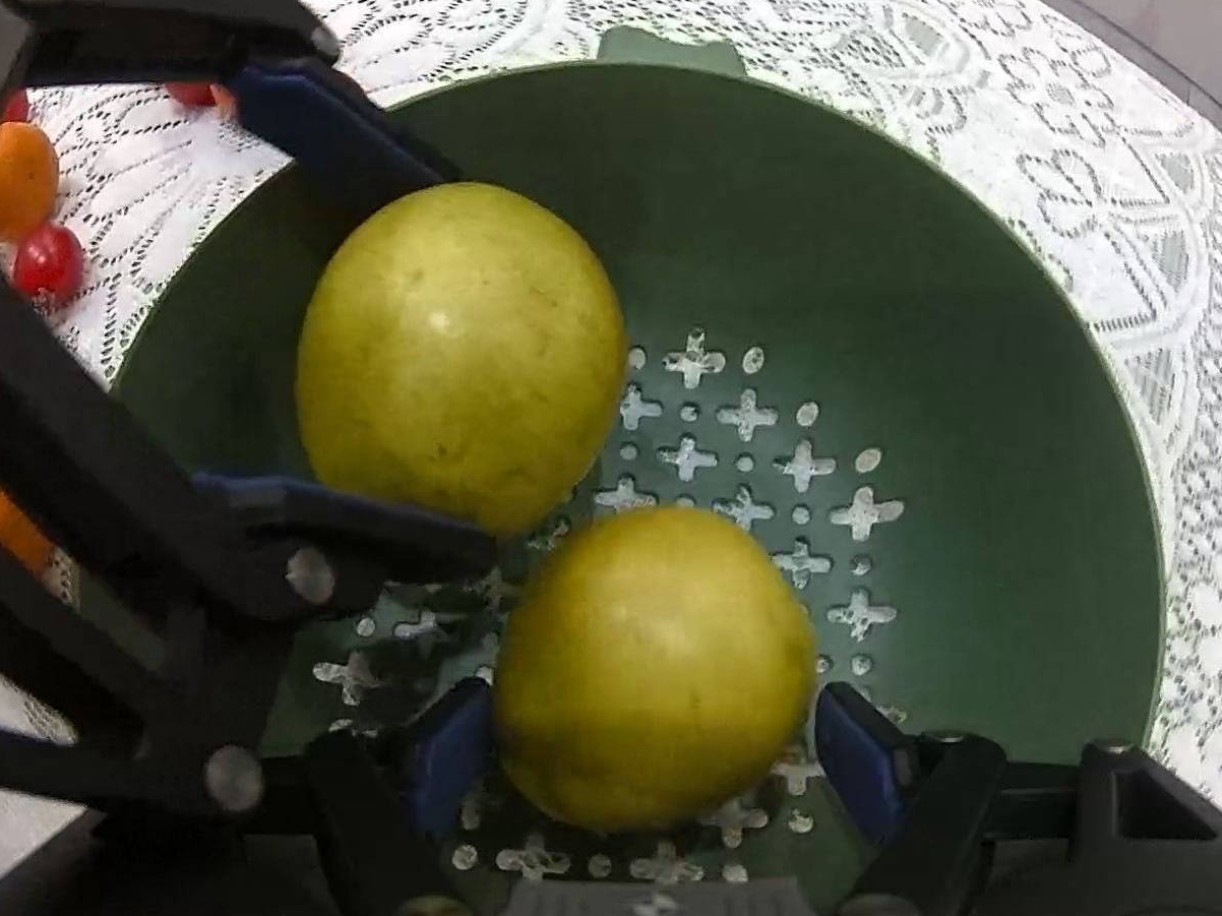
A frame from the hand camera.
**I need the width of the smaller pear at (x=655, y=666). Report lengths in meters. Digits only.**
0.055

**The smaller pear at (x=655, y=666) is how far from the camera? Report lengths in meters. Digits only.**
0.116

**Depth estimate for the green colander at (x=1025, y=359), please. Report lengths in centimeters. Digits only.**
14.3

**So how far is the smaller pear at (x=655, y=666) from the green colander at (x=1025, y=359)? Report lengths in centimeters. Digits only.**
9.9

